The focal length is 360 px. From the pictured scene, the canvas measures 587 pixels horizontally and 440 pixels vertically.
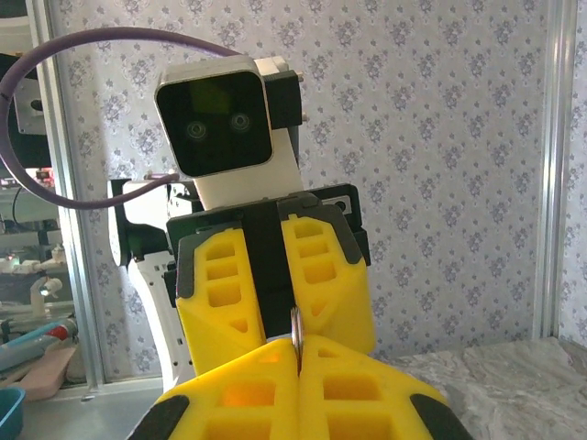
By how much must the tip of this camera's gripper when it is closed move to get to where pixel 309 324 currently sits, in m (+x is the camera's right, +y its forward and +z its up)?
(0.003, 0.010, 0.006)

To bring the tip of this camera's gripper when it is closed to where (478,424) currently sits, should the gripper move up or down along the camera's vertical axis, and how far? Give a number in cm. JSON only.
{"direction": "down", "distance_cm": 28.7}

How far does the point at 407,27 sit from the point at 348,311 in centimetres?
78.4

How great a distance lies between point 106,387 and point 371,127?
2.488 feet

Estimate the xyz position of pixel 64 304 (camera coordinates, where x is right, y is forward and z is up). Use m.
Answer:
(-0.692, 1.068, -0.254)

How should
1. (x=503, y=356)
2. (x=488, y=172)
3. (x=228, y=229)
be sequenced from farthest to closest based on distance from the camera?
(x=488, y=172) > (x=503, y=356) > (x=228, y=229)

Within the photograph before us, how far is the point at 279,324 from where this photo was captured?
0.17m

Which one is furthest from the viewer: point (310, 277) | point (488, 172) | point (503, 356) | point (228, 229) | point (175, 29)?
point (488, 172)

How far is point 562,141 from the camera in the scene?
0.78 metres

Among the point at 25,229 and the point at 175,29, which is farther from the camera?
the point at 25,229

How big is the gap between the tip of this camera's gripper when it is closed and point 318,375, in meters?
0.02

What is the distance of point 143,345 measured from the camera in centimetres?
75.3

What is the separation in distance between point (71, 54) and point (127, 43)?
0.10m

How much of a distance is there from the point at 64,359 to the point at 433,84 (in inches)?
39.37

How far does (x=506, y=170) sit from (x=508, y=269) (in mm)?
235

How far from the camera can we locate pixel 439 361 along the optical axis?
2.434 ft

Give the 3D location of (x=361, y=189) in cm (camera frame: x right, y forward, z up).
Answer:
(14.3, 76.7, 6.7)

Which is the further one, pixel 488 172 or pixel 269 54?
pixel 488 172

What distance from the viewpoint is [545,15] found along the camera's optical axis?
2.501 ft

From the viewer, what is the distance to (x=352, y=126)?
2.451ft

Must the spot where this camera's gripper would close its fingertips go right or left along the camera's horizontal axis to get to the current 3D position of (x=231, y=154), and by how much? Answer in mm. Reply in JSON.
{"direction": "left", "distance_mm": 30}

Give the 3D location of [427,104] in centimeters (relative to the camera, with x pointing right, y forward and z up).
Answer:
(28.4, 76.1, 24.7)

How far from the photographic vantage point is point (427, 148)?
2.541 ft

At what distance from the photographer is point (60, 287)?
3.475 ft

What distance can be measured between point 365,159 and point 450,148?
0.20 m

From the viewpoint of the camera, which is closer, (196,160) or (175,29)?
(196,160)

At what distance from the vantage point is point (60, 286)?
3.474 ft
